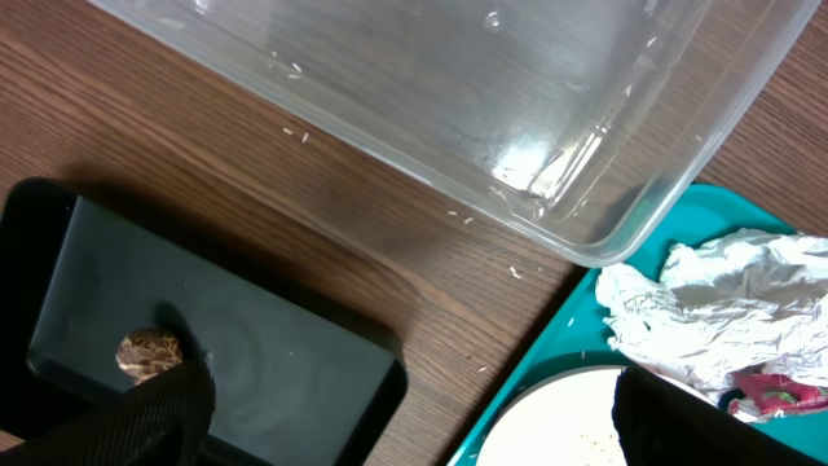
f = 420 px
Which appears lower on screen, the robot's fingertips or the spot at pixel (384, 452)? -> The spot at pixel (384, 452).
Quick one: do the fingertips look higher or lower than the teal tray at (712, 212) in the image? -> Lower.
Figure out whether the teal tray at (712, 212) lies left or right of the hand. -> right
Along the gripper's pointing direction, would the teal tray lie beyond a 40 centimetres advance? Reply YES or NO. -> NO.
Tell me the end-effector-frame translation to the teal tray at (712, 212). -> Right 18.9 centimetres, down 3.2 centimetres, forward 17.3 centimetres.
